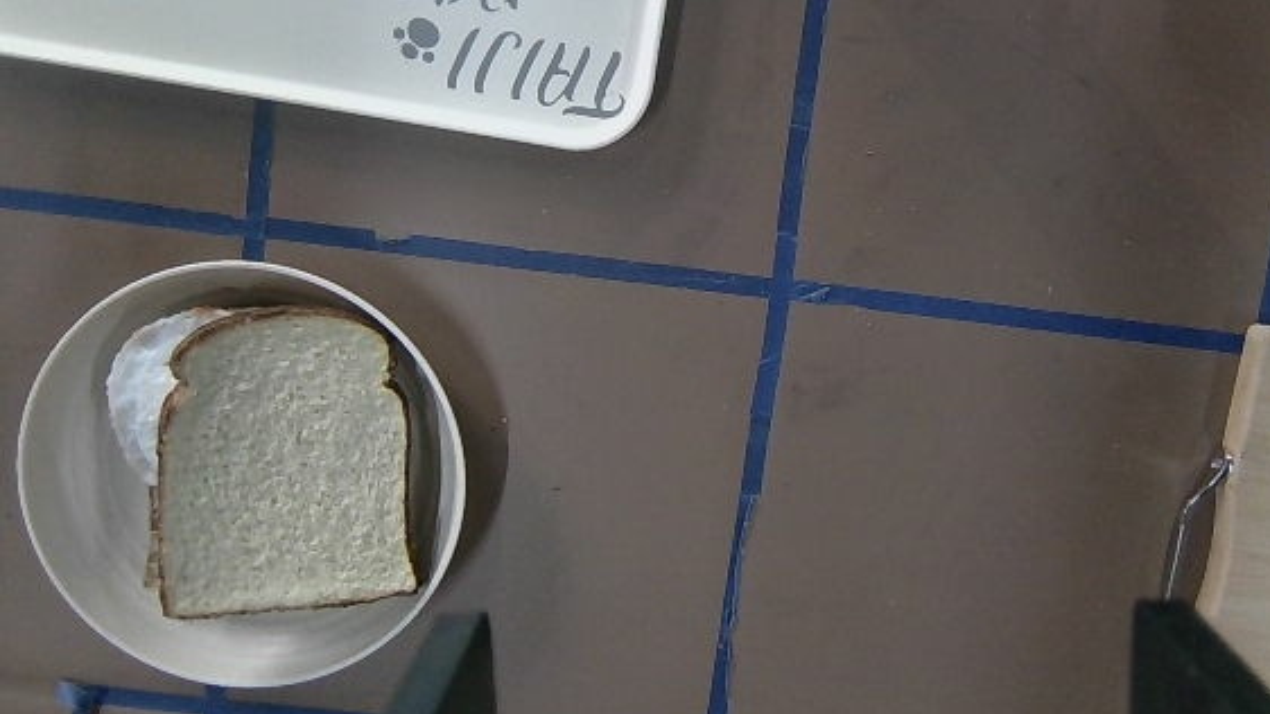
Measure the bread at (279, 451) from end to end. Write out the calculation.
True size ≈ 13.7 cm
Edge pixels: (272, 308), (288, 608)
Size in pixels = sqrt((288 - 272)^2 + (608 - 308)^2) = 300 px
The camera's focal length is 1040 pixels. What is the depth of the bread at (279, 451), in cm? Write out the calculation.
Depth = focal length * true size / size in pixels = 1040 * 13.7 / 300 = 47.5 cm
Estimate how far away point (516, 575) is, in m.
0.508
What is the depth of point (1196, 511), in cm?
51.2
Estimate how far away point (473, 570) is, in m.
0.507
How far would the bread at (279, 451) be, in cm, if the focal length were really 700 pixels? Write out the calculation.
Depth = focal length * true size / size in pixels = 700 * 13.7 / 300 = 32.0 cm
